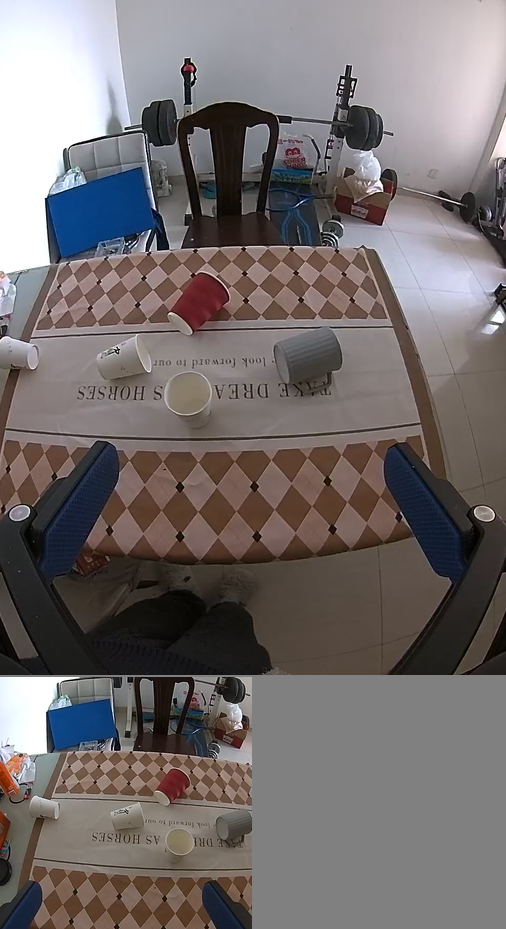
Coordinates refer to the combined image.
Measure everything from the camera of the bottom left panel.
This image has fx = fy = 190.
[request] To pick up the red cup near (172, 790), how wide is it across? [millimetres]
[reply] It's about 78 mm across.
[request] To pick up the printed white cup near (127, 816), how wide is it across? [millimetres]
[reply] It's about 64 mm across.
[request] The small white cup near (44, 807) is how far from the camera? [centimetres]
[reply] It's about 57.9 cm away.
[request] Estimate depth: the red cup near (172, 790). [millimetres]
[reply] 593 mm.
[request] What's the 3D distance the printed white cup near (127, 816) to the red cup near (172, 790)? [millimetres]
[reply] Estimated: 174 mm.
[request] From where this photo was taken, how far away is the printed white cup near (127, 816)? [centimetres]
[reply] 55.0 cm.
